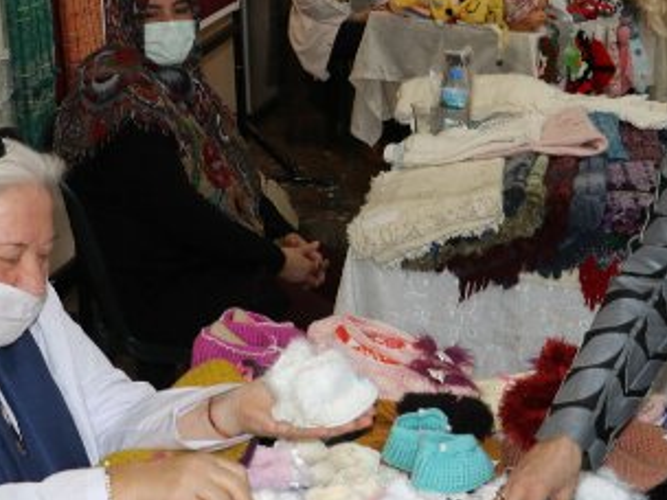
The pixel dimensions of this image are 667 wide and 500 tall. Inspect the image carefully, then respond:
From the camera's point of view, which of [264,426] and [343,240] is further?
[343,240]

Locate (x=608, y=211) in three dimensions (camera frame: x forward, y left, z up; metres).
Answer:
(3.50, -0.70, 0.10)

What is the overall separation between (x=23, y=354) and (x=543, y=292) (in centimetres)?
175

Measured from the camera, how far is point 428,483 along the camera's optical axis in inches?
80.3

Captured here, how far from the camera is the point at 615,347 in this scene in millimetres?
1973

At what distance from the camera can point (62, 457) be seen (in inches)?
87.0

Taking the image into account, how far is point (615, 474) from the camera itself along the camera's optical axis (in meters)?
2.12

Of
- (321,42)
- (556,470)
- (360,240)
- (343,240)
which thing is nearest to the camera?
(556,470)

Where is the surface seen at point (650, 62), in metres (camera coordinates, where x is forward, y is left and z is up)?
(6.53, -1.50, 0.89)

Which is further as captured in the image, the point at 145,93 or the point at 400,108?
the point at 400,108

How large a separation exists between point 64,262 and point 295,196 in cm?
246

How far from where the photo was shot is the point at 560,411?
197 centimetres

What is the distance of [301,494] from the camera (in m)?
2.04

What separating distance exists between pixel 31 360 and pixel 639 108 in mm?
2368

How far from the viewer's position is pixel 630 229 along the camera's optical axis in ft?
11.4

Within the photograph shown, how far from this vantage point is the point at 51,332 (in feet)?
7.55

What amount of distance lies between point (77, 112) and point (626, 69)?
3.21m

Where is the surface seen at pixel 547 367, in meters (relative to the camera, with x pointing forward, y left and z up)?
(2.51, -0.39, -0.21)

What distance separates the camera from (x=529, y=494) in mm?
1885

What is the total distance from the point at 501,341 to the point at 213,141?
3.27 ft

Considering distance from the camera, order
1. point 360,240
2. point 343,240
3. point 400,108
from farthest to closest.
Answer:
1. point 343,240
2. point 400,108
3. point 360,240

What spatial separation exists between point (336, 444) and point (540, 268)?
57.3 inches

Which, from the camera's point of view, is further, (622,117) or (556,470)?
(622,117)
